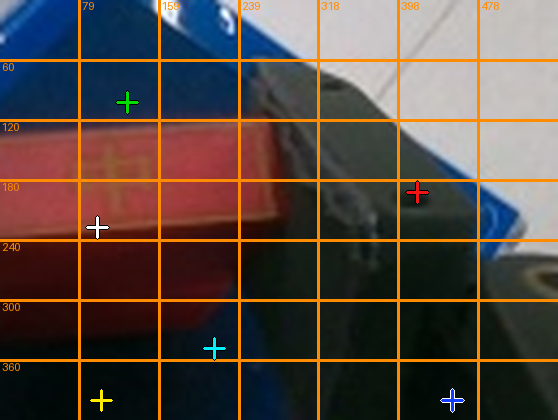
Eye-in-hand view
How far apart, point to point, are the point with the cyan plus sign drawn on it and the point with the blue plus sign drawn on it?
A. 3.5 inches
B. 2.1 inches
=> B.
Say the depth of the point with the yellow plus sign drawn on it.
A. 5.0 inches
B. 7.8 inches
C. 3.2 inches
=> A.
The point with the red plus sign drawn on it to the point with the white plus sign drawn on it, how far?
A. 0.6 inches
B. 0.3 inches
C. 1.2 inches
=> C.
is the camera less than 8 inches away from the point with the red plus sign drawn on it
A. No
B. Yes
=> B.
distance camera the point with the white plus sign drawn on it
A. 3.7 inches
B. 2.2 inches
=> A.
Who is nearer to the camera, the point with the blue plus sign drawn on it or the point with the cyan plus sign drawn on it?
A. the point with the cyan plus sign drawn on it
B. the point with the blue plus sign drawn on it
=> B.
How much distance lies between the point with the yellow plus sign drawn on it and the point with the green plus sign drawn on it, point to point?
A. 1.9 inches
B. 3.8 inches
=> A.
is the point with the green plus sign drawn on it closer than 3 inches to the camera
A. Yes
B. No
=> B.
